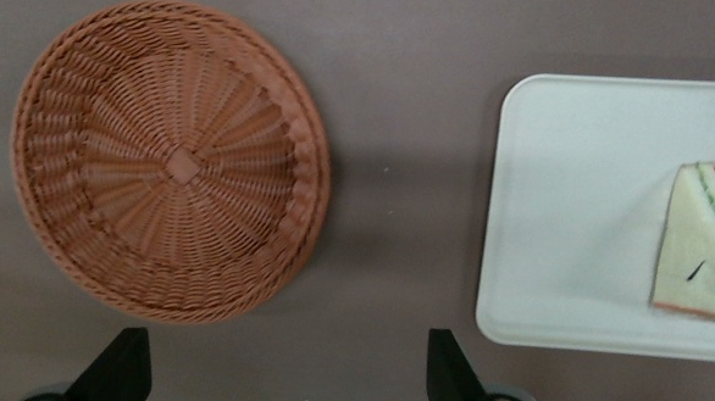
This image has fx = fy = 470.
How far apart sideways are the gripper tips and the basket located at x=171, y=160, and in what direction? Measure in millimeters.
Left 138 mm.
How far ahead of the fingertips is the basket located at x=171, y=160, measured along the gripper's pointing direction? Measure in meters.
About 0.305 m.
